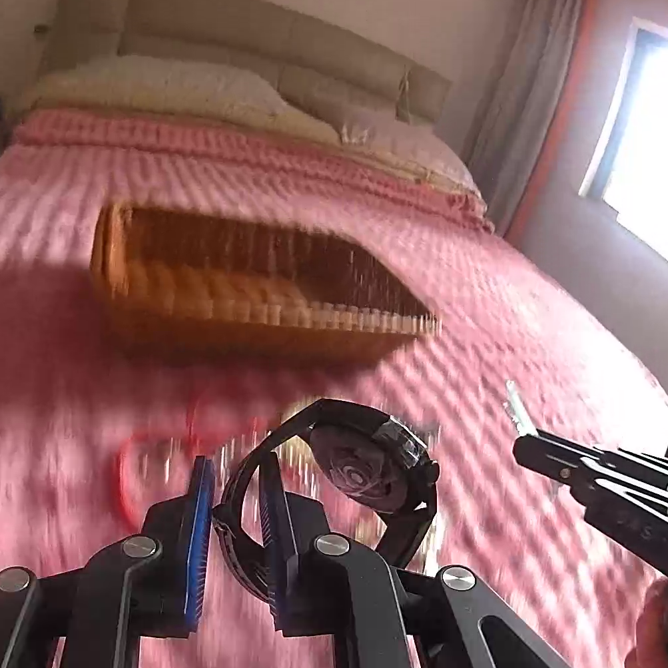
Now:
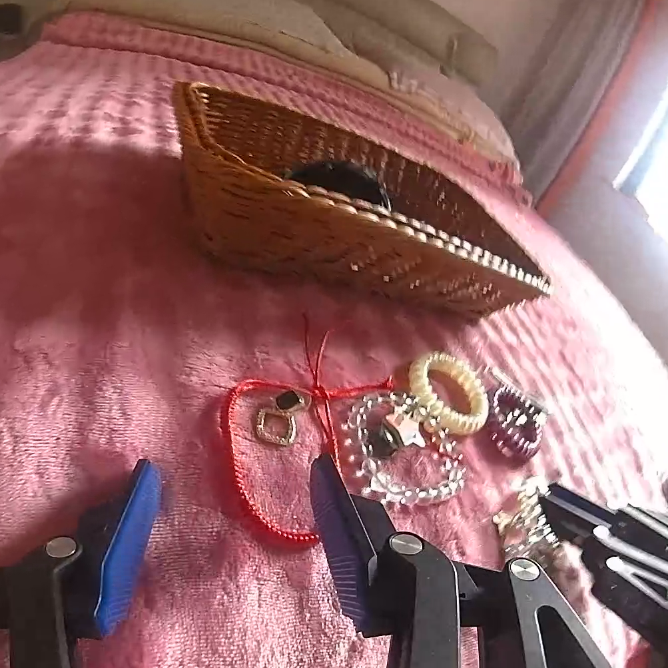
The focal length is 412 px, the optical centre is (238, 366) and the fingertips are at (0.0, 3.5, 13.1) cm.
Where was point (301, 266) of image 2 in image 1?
[190, 349]
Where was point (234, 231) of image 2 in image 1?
[133, 332]
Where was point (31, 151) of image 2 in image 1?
[2, 270]
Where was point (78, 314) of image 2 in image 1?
[32, 399]
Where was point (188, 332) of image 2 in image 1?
[101, 410]
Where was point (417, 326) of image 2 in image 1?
[301, 381]
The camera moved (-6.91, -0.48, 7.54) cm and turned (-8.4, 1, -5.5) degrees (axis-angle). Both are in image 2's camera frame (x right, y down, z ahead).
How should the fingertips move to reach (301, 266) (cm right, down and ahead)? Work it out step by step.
Same point in image 1: (190, 349)
Lens distortion: small
Without the rotation = (190, 349) rotated by (8.4, -1, 5.5) degrees = (187, 283)
Shift in x = 187 - 301 = -114 px
Pixels from centre = 187 - 238 = -51 px
Depth = (focal length * move right - pixels from centre * move ahead) / shift = (412 * (-6.91) - (-51) * 7.54) / (-114) = (-2846.92 - (-384.54)) / (-114) = -2462.38 / (-114) = 21.6 cm
Right of the camera ≈ 3.4 cm
Down from the camera ≈ -5.4 cm
From the fingertips = (right, down, depth) - fingertips = (3.4, -5.4, 21.6) - (0.0, 3.5, 13.1) = (3.4, -8.9, 8.5) cm
Between the fingers? no
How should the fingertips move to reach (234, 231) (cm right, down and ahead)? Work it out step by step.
Same point in image 1: (133, 332)
Lens distortion: small
Without the rotation = (133, 332) rotated by (8.4, -1, 5.5) degrees = (129, 259)
Shift in x = 129 - 234 = -105 px
Pixels from centre = 129 - 238 = -109 px
Depth = (focal length * move right - pixels from centre * move ahead) / shift = (412 * (-6.91) - (-109) * 7.54) / (-105) = (-2846.92 - (-821.86)) / (-105) = -2025.06 / (-105) = 19.3 cm
Right of the camera ≈ -0.2 cm
Down from the camera ≈ -6.6 cm
From the fingertips = (right, down, depth) - fingertips = (-0.2, -6.6, 19.3) - (0.0, 3.5, 13.1) = (-0.2, -10.1, 6.2) cm
Between the fingers? no
